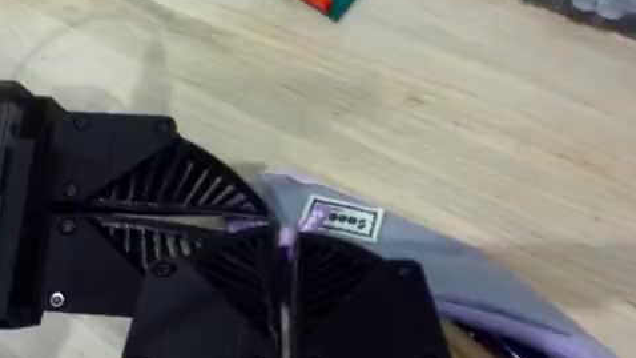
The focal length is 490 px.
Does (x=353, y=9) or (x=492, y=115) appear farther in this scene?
(x=353, y=9)

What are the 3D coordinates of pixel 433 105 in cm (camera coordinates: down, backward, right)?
(-4.5, -31.0, 7.1)

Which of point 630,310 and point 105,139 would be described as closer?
point 105,139

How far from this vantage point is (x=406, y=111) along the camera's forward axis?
31.2 cm

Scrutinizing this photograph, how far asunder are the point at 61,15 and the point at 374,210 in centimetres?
30.9

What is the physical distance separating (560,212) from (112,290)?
0.784 feet

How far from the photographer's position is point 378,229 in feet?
0.784

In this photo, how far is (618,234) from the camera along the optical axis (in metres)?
0.276

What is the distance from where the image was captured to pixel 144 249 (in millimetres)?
204

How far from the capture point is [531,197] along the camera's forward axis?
0.288m

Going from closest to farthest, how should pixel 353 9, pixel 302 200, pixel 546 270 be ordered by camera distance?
pixel 302 200 → pixel 546 270 → pixel 353 9

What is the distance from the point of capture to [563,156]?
0.290 meters

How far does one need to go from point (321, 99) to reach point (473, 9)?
110mm

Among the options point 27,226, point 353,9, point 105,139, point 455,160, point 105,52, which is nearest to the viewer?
point 27,226

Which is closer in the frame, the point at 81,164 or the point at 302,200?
the point at 81,164

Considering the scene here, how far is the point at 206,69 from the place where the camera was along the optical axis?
1.133 ft

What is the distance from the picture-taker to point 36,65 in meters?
0.375

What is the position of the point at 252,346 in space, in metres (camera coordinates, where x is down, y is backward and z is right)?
(0.040, -0.115, -0.016)

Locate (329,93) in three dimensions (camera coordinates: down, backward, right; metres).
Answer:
(-0.056, -0.324, 0.007)

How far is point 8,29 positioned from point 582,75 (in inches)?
16.70

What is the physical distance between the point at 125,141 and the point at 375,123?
162mm

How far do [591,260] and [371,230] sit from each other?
0.129 metres

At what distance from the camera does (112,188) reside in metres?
0.204
